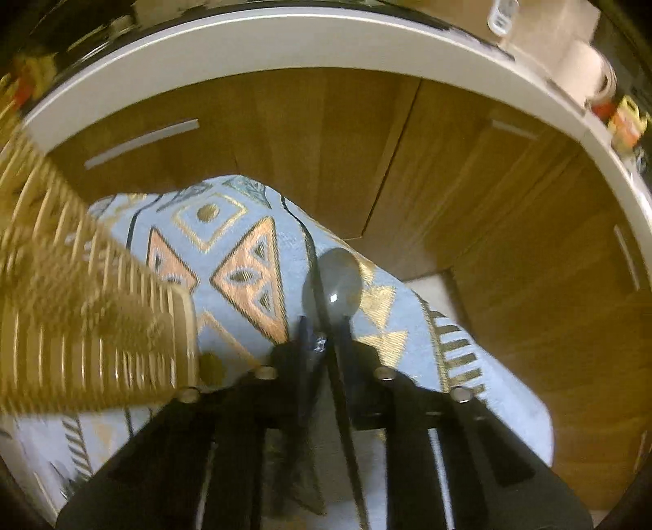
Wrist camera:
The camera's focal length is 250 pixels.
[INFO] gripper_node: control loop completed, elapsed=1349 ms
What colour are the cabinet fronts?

Brown

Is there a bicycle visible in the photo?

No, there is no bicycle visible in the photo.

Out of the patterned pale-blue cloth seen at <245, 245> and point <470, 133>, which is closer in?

The patterned pale-blue cloth seen at <245, 245>.

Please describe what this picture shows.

A wide-angle view of a kitchen shows a black gripper and a spoon above a patterned cloth, with a yellowish slotted container on the left and wooden cabinets beneath a pale countertop.

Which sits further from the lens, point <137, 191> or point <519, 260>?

Point <519, 260>.

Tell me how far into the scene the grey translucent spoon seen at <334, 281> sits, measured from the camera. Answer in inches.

5.2 in.

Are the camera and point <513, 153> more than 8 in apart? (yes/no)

Yes.

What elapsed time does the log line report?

1349 ms

